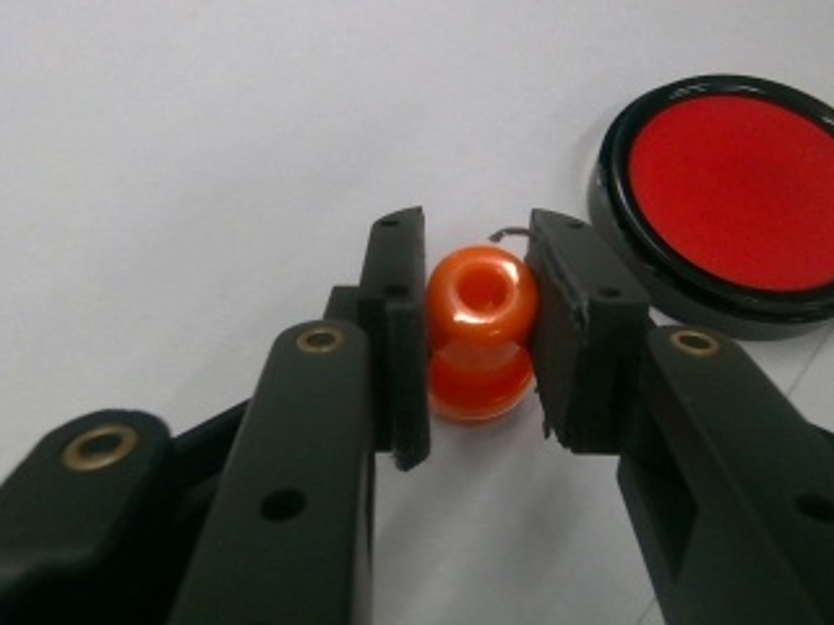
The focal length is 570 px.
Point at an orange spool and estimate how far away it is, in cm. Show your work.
Location: (480, 290)
Opposite edges: (483, 246), (483, 420)
Apparent size = 420 − 246 = 174 px
Physical size ≈ 3.3 cm
Distance from the camera = focal length × physical size ÷ apparent size = 570 × 3.3 ÷ 174 = 10.8 cm
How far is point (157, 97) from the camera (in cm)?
15.3
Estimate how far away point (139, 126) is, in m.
0.149
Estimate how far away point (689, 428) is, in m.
0.063
